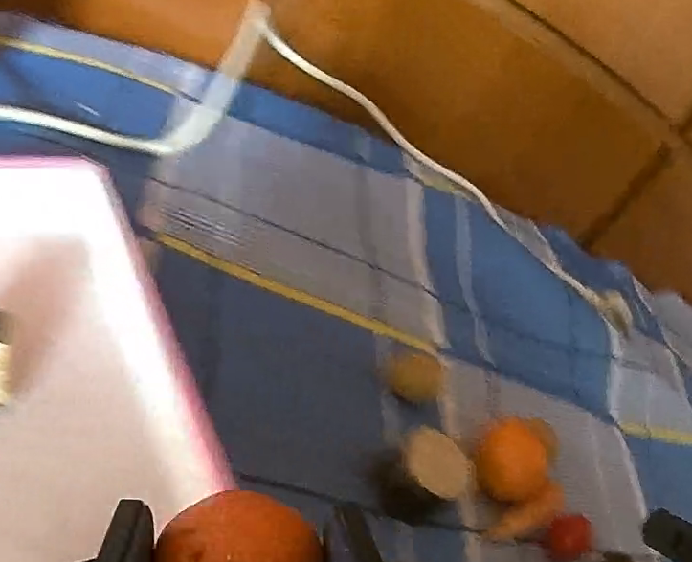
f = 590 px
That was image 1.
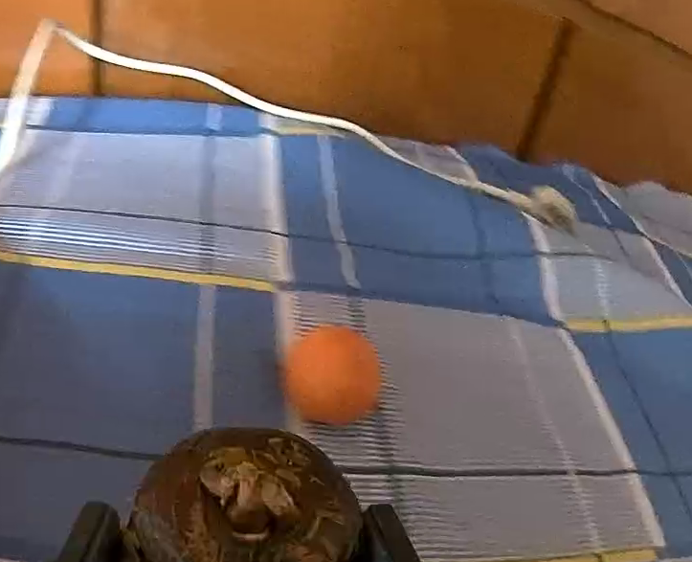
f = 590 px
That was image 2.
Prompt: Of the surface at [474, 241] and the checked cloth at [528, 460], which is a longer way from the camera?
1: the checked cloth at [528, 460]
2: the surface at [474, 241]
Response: 2

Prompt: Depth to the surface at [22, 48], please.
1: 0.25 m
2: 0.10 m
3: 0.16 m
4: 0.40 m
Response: 4

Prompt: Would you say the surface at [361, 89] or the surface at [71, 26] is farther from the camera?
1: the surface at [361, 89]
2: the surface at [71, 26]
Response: 1

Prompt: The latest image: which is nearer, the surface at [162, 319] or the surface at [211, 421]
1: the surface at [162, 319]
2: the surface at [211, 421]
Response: 2

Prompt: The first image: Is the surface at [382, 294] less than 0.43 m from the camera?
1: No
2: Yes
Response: 2

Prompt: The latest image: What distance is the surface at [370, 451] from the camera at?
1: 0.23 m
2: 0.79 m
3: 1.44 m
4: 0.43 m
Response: 1

